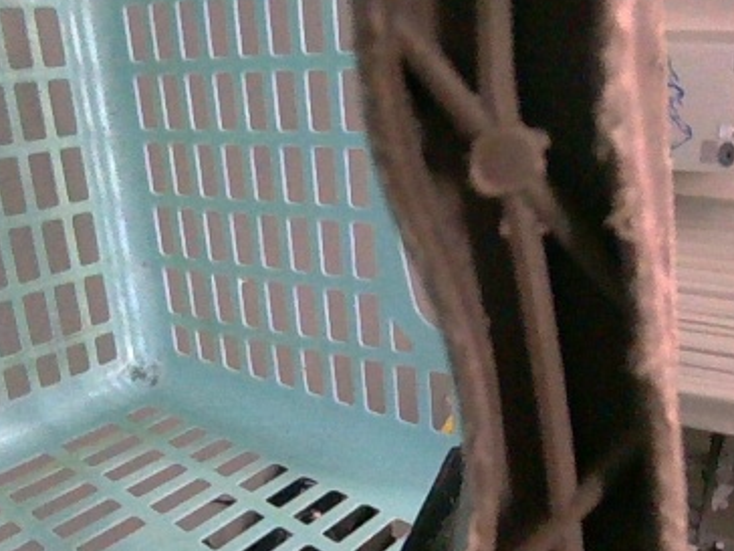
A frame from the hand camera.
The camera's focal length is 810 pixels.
Q: Report the depth value at the surface at (x=329, y=122). No need to be exact.
A: approximately 28cm
Q: how about the surface at (x=55, y=307), is it farther than 20cm from the camera
A: yes
Q: Let me know the depth of the surface at (x=150, y=402). No need to be exact.
A: approximately 36cm
Q: The surface at (x=87, y=287) — depth? No need to be exact.
A: approximately 35cm
Q: Would the surface at (x=269, y=200) be more than 10cm from the camera in this shot?
A: yes
Q: Report the depth value at the surface at (x=220, y=457). No need to be exact.
A: approximately 33cm
